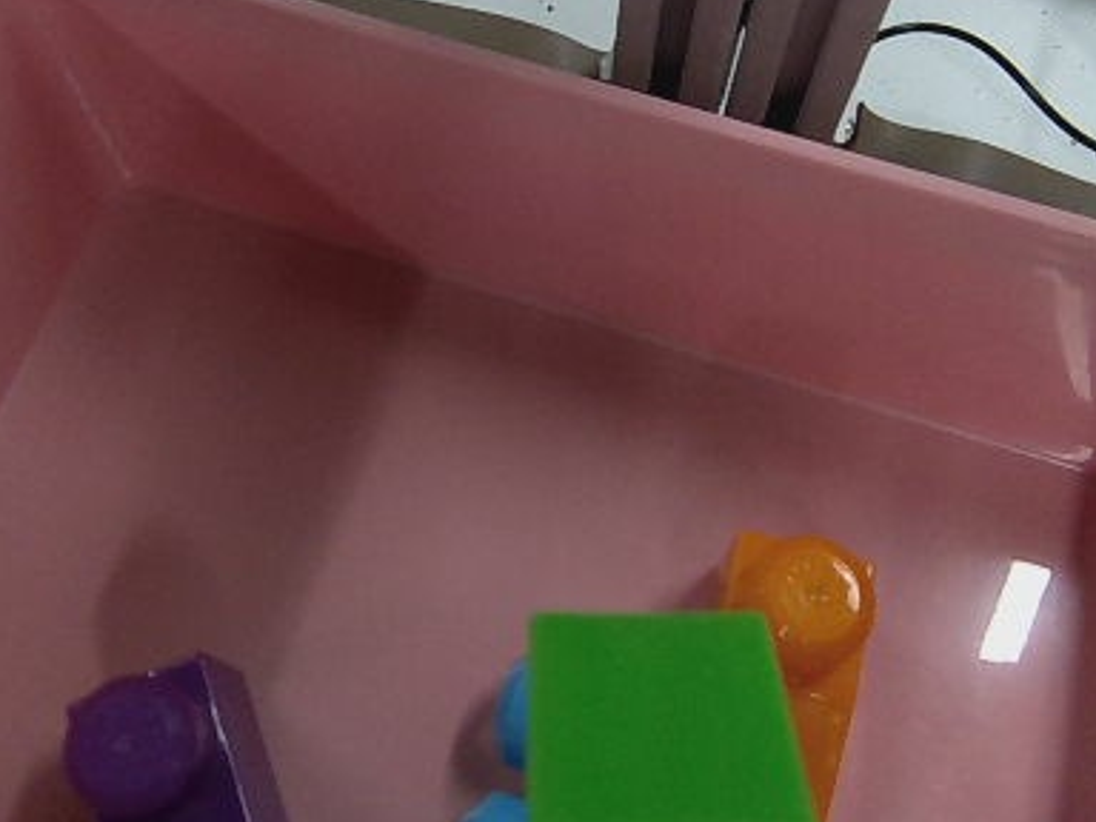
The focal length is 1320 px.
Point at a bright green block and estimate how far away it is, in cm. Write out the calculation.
Pixel: (672, 817)
Endpoints: (529, 779), (806, 779)
Size in the image = 806 - 529 = 277 px
Real size: about 3.0 cm
Depth = focal length * real size / size in the image = 1320 * 3.0 / 277 = 14.3 cm
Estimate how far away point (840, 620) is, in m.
0.267
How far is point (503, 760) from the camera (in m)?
0.307
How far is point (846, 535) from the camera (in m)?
0.331
